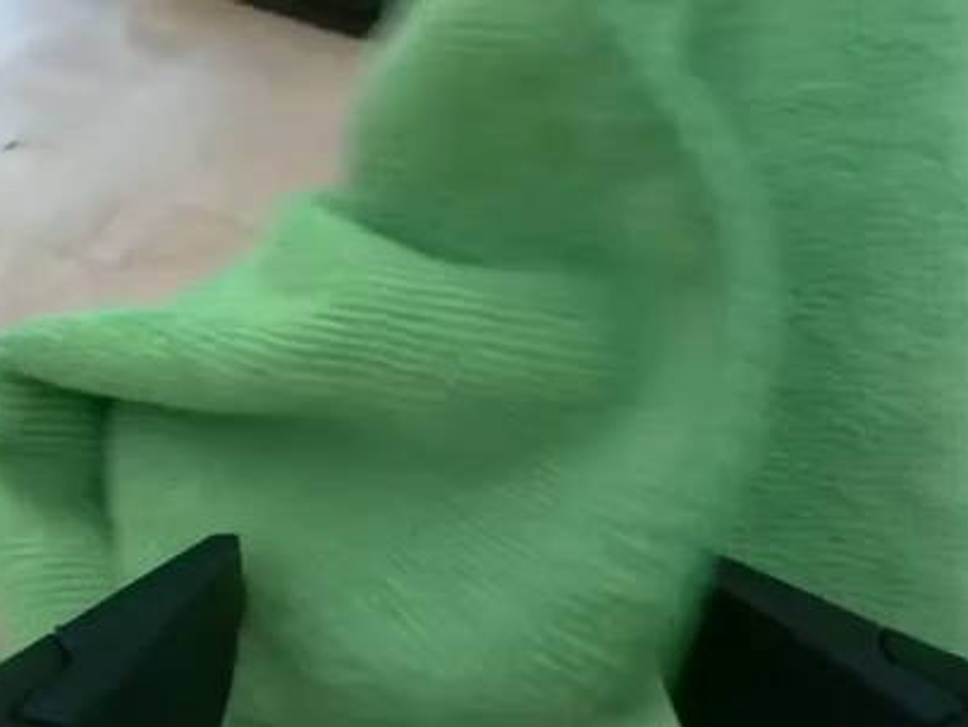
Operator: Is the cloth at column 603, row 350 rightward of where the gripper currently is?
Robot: Yep.
